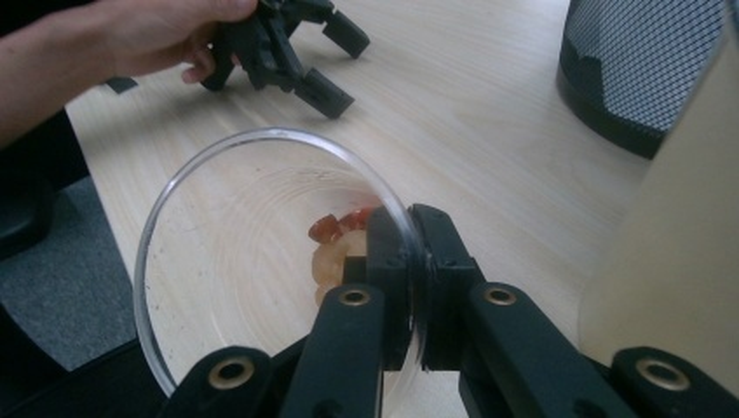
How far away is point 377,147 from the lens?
0.908 ft

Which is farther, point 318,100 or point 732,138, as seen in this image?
point 318,100

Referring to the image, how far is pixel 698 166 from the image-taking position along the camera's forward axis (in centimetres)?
10.6

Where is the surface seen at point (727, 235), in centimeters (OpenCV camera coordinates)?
(9.2, 0.7, 9.6)

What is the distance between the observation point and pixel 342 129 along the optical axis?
0.965ft

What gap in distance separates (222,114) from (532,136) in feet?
0.819

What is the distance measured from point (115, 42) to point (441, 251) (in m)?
0.297

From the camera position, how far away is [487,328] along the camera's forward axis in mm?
62

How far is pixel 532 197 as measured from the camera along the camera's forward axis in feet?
0.763

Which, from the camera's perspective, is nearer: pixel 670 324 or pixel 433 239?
pixel 433 239

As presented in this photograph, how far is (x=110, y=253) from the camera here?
1.082m

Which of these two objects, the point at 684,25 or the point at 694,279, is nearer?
the point at 694,279

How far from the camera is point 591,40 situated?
26.6 cm

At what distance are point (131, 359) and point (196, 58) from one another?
0.972 ft

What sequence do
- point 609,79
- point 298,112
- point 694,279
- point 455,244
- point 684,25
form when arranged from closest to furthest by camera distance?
point 455,244 < point 694,279 < point 684,25 < point 609,79 < point 298,112

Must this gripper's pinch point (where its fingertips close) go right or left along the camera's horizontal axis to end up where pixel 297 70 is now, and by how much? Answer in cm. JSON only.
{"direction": "left", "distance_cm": 6.0}

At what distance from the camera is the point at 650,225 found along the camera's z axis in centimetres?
12.7

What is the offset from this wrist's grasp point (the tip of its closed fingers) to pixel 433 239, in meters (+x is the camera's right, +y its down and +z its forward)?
(0.006, 0.001, -0.025)

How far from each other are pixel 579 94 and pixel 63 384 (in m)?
0.515

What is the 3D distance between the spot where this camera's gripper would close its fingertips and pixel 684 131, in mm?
94

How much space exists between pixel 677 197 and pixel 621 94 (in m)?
0.172

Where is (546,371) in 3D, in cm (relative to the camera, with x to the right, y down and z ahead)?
(2.4, 2.2, 5.2)

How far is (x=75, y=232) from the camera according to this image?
114.5 centimetres

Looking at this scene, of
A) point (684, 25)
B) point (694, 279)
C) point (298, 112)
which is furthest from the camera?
point (298, 112)

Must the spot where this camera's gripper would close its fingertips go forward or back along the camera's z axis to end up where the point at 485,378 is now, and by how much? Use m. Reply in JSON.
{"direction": "back", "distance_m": 0.044}

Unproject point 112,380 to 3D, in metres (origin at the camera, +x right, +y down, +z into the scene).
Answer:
(-0.243, 0.163, 0.356)

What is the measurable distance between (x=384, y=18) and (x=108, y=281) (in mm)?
1027
